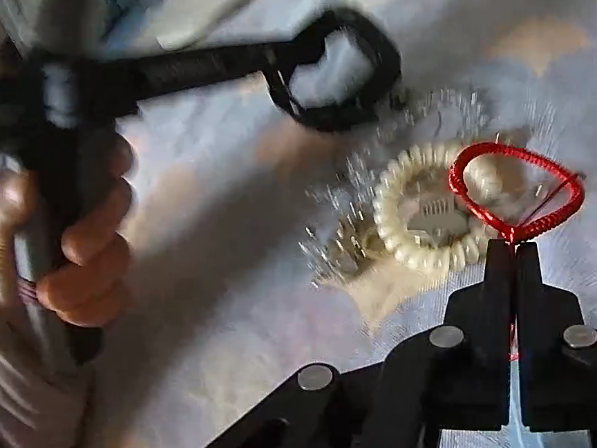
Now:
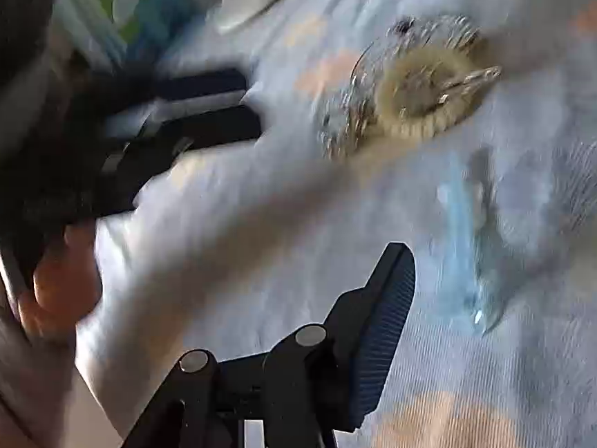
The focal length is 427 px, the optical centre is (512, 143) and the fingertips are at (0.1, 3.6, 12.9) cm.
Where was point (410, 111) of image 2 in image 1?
[428, 237]
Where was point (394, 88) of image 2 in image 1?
[398, 194]
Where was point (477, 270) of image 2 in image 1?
out of view
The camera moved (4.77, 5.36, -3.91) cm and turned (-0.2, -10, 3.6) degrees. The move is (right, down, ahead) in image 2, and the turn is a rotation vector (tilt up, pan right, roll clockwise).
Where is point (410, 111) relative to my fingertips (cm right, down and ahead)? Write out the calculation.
In image 1: (428, 237)
Lens distortion: small
Without the rotation = (428, 237) rotated by (0.2, 10, -3.6) degrees = (509, 236)
Parallax in y = 236 - 111 = 125 px
Pixels from centre = 236 - 143 = 93 px
Depth = (focal length * move down - pixels from centre * move ahead) / parallax = (427 * 5.36 - 93 * (-3.91)) / 125 = (2288.72 - (-363.63)) / 125 = 2652.35 / 125 = 21.2 cm
Right of the camera = (x - centre x) * depth / focal length = (410 - 512) * 21.2 / 427 = -5.1 cm
Down from the camera = (y - centre y) * depth / focal length = (111 - 143) * 21.2 / 427 = -1.6 cm
Offset = (right, down, depth) - fingertips = (-5.1, -1.6, 21.2) - (0.1, 3.6, 12.9) = (-5.2, -5.2, 8.3) cm
Would closing now pinch that exact spot? no
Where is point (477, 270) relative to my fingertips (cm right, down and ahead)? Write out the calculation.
In image 1: out of view, so can't triangulate
Depth by eye ~ 14.9 cm
Right of the camera ~ -1.3 cm
Down from the camera ~ 4.6 cm
Offset = (right, down, depth) - fingertips = (-1.3, 4.6, 14.9) - (0.1, 3.6, 12.9) = (-1.4, 1.0, 2.0) cm
Would closing now pinch that exact spot? no
